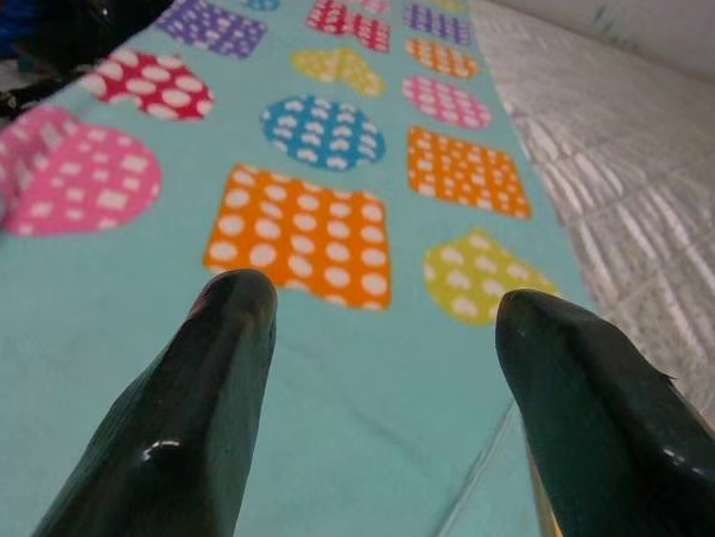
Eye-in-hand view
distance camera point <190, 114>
The camera sees point <190, 114> at a depth of 448 mm.
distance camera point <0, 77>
The camera sees point <0, 77> at a depth of 1019 mm.
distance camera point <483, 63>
The camera sees point <483, 63> at a depth of 810 mm.
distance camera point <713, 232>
The camera sees point <713, 232> at a depth of 609 mm.
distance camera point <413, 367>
The camera sees point <413, 367> at a depth of 309 mm.
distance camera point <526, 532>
The camera sees point <526, 532> at a depth of 241 mm.
